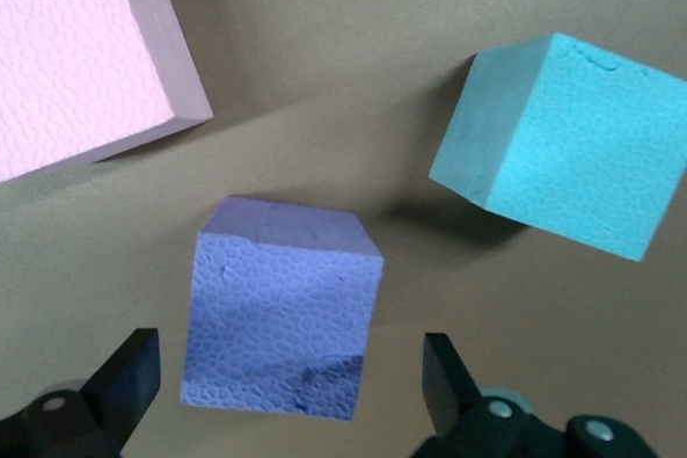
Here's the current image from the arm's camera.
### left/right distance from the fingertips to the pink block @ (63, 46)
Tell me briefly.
For the pink block @ (63, 46): 6.3 centimetres left.

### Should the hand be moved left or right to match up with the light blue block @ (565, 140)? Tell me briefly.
Right for the light blue block @ (565, 140).

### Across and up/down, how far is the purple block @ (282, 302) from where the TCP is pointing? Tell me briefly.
Shift it 0.2 centimetres left and 2.7 centimetres up.

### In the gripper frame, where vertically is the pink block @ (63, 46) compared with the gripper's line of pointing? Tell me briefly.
Move 10.4 centimetres up.

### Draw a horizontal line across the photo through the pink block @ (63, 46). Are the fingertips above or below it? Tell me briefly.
The fingertips appear below the pink block @ (63, 46) in the photo.

